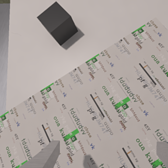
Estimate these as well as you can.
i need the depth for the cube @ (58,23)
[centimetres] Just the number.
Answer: 19.6
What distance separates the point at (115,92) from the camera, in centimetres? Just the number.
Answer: 19.0
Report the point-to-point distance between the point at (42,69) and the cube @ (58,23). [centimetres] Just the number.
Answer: 6.5
